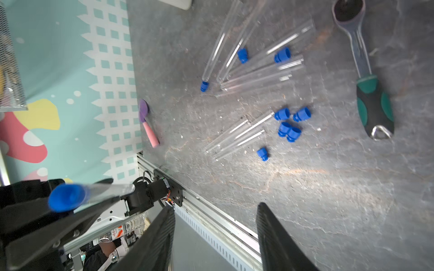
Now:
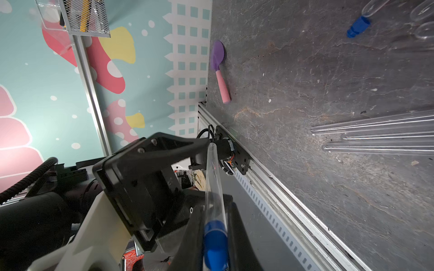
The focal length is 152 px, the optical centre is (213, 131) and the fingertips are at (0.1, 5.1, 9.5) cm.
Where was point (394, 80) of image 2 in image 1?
[225, 111]
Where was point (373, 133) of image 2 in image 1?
[228, 141]
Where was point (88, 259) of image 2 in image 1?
out of view
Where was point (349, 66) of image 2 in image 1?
[209, 106]
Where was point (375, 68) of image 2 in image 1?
[217, 106]
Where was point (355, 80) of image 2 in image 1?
[213, 113]
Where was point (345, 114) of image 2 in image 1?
[216, 134]
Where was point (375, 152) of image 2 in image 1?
[232, 152]
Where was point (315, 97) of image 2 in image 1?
[201, 128]
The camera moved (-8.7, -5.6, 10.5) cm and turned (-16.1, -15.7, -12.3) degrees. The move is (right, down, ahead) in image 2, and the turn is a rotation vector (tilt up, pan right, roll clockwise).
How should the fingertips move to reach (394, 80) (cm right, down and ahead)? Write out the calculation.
Same point in image 1: (225, 111)
Lens distortion: small
With the camera's turn undone = (225, 111) rotated by (16.1, 15.7, 12.3) degrees = (282, 70)
Shift in x = 282 − 394 = -112 px
Pixels from centre = 282 − 213 = 69 px
Depth = (focal length × move right − pixels from centre × move ahead) / shift = (152 × (-8.7) − 69 × 10.5) / (-112) = (-1322.4 − 724.5) / (-112) = -2046.9 / (-112) = 18.3 cm
Right of the camera ≈ 21.8 cm
Down from the camera ≈ -5.7 cm
Offset = (right, down, depth) − fingertips = (21.8, -5.7, 18.3) − (0.1, 5.1, 9.5) = (21.7, -10.8, 8.8) cm
Is that point where the fingertips would close? no
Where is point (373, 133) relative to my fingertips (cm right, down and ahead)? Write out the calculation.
Same point in image 1: (228, 141)
Lens distortion: small
With the camera's turn undone = (228, 141) rotated by (16.1, 15.7, 12.3) degrees = (275, 105)
Shift in x = 275 − 373 = -98 px
Pixels from centre = 275 − 213 = 62 px
Depth = (focal length × move right − pixels from centre × move ahead) / shift = (152 × (-8.7) − 62 × 10.5) / (-98) = (-1322.4 − 651) / (-98) = -1973.4 / (-98) = 20.1 cm
Right of the camera = (x − centre x) × depth / focal length = (373 − 213) × 20.1 / 152 = 21.2 cm
Down from the camera = (y − centre y) × depth / focal length = (133 − 131) × 20.1 / 152 = 0.3 cm
Offset = (right, down, depth) − fingertips = (21.2, 0.3, 20.1) − (0.1, 5.1, 9.5) = (21.1, -4.8, 10.6) cm
Is that point where the fingertips would close? no
